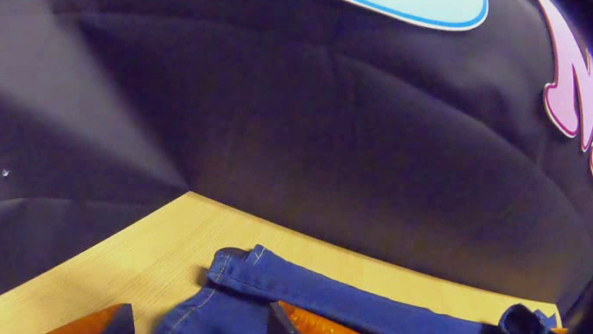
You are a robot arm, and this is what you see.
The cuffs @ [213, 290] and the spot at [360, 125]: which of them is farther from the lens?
I'd go with the spot at [360, 125].
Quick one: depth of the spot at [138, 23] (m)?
Its depth is about 0.274 metres.
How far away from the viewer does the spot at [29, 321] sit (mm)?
It's 107 millimetres away.
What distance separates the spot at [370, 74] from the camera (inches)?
It's about 11.0 inches away.
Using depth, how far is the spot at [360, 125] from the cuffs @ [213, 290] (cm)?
approx 25.4 centimetres
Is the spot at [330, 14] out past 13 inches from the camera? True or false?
False.
